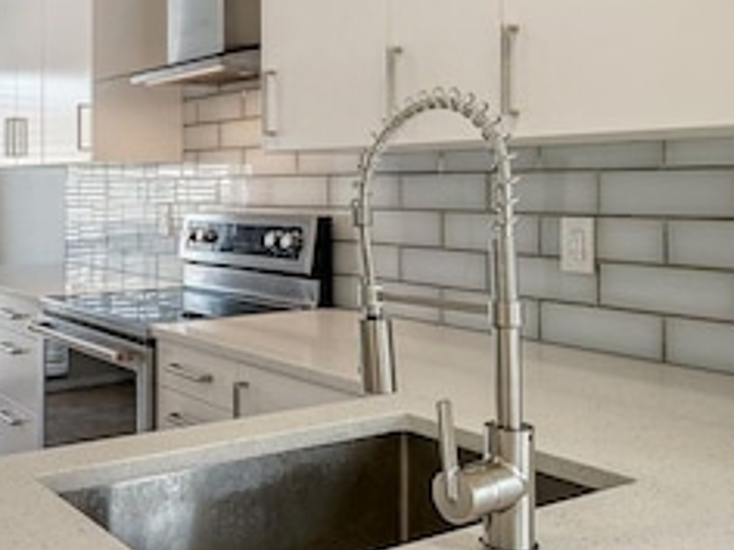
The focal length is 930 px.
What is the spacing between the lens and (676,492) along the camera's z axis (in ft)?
3.80

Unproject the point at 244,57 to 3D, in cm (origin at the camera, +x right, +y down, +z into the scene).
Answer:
(-34, -59, 246)

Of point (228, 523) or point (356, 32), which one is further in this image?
point (356, 32)

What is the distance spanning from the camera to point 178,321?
7.75ft

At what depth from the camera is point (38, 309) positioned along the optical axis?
9.45 feet

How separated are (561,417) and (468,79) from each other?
643 mm

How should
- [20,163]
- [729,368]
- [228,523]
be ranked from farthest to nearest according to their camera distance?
[20,163]
[729,368]
[228,523]

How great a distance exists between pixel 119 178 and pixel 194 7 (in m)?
1.26

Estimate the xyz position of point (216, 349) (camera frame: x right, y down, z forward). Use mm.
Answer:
(-336, 162, 2028)

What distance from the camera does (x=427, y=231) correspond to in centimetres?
241

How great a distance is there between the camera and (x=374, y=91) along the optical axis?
1.96 metres

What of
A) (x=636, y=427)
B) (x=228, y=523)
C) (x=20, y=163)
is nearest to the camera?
(x=228, y=523)

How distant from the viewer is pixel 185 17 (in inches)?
105

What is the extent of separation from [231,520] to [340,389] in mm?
486

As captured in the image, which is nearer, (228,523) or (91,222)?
(228,523)

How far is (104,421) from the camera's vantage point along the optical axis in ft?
8.10

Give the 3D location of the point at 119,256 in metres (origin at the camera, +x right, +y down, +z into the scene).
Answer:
(-1.02, -0.07, 3.72)

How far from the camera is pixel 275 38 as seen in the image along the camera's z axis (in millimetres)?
2216

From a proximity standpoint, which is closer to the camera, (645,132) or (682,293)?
(645,132)

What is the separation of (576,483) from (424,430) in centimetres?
23

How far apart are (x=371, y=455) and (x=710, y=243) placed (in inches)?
32.3

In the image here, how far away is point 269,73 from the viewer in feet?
7.34

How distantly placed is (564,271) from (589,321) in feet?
0.37
